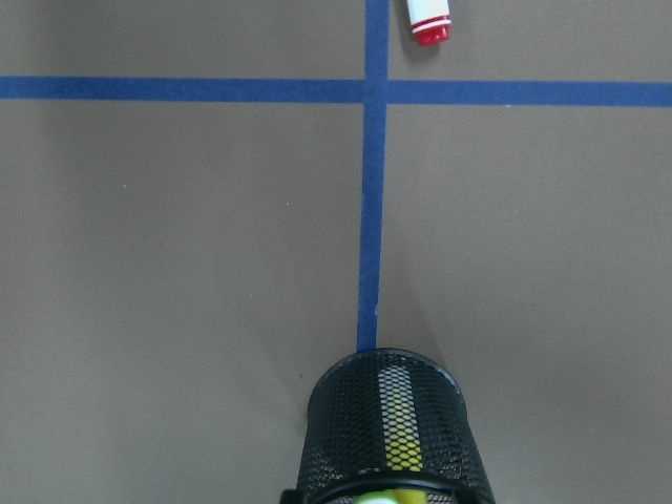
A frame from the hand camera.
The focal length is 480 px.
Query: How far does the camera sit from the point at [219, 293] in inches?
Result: 9.6in.
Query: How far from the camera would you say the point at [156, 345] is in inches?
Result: 10.0in.
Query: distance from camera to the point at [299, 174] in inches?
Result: 8.9in.
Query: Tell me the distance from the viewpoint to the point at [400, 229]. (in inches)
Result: 9.1in.
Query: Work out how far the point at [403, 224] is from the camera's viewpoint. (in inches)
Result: 9.0in.
